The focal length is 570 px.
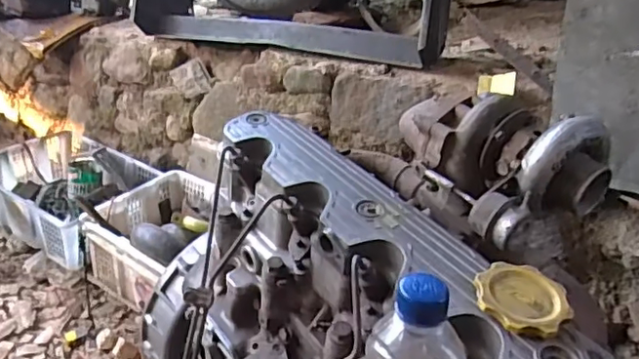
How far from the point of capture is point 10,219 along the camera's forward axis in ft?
4.855

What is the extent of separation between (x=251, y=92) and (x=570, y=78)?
764 millimetres

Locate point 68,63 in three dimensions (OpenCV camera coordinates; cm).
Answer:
(-83.9, -38.6, 183.0)

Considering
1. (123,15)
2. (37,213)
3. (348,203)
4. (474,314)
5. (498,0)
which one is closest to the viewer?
(474,314)

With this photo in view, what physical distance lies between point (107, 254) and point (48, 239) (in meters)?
0.240

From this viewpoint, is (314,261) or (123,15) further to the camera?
(123,15)

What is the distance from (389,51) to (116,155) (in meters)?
0.821

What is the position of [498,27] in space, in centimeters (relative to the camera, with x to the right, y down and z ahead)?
(57.0, -49.0, 187.8)

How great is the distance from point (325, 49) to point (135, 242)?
2.133 feet

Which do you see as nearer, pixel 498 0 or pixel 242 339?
pixel 242 339

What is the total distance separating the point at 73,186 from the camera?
5.116 feet

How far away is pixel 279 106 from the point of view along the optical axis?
1.454 metres

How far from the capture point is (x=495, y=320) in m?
0.495

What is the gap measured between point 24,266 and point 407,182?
116.8 cm

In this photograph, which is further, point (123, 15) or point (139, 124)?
point (123, 15)

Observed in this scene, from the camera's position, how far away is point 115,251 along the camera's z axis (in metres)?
1.269

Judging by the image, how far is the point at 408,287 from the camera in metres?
0.379

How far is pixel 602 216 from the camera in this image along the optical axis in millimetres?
1154

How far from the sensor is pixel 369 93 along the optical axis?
133.1 cm

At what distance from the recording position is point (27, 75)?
1.924 metres

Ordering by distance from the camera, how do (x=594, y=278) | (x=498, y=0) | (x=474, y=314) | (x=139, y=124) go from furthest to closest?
1. (x=498, y=0)
2. (x=139, y=124)
3. (x=594, y=278)
4. (x=474, y=314)

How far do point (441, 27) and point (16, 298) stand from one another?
1241 mm

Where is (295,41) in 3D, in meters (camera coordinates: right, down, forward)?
(-0.064, -0.356, 1.459)
